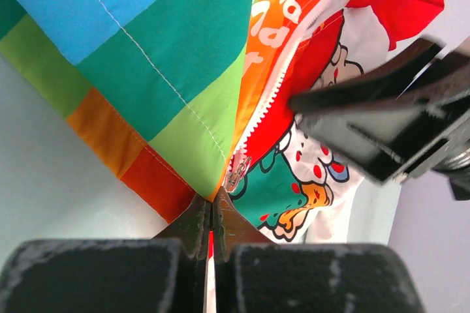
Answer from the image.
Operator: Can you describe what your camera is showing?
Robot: Dark gripper fingers are closed at the edge of a colorful fabric item with a white zipper, while another dark, blurry gripper-like object is at the right over a pale surface.
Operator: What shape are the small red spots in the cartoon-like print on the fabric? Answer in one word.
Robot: Round
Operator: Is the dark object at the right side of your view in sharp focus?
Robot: No, it is blurry.
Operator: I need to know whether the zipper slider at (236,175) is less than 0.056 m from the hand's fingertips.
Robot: yes
